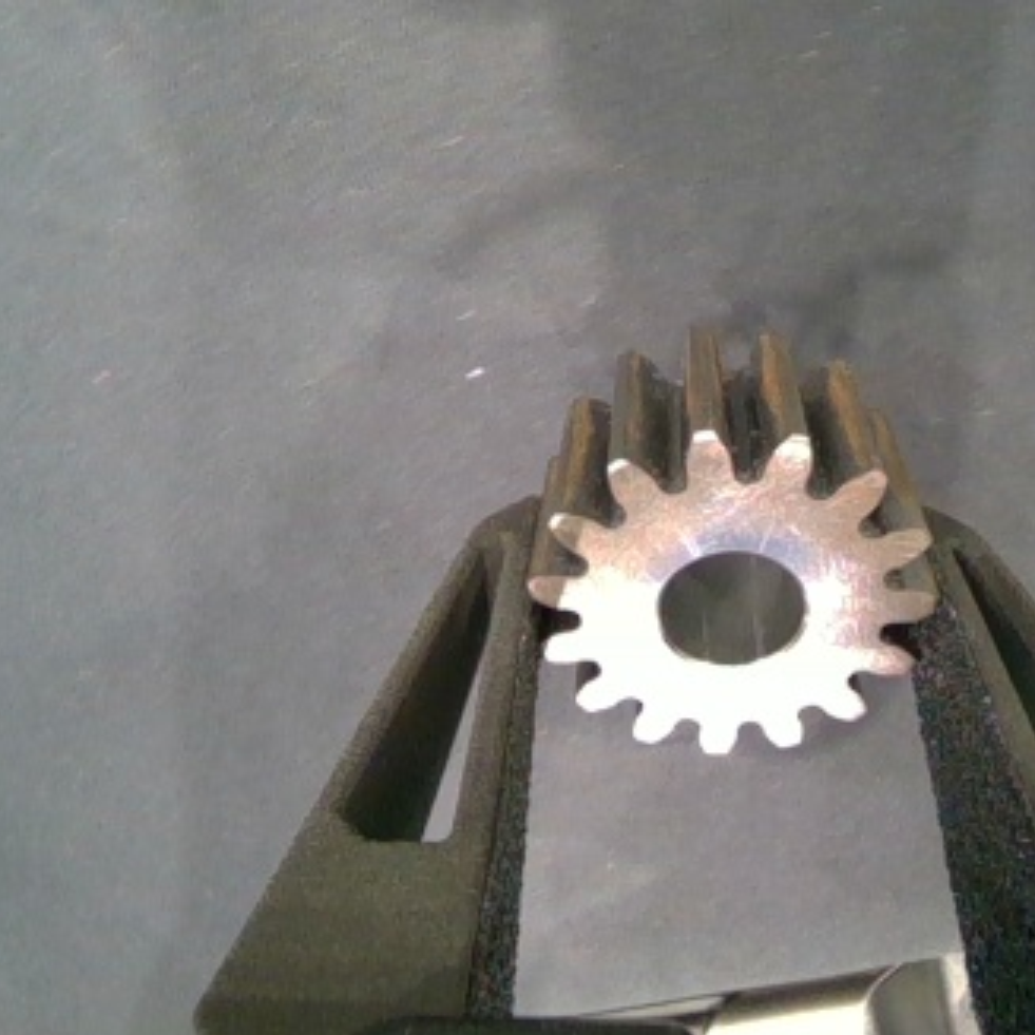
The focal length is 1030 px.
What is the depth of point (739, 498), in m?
0.10
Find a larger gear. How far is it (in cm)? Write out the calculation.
Pixel: (735, 533)
Edges: (536, 542), (928, 542)
Size in the image = 928 - 536 = 392 px
Actual size: about 3.9 cm
Depth = focal length * actual size / size in the image = 1030 * 3.9 / 392 = 10.2 cm
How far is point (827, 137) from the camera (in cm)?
13.9
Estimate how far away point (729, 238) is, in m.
0.15
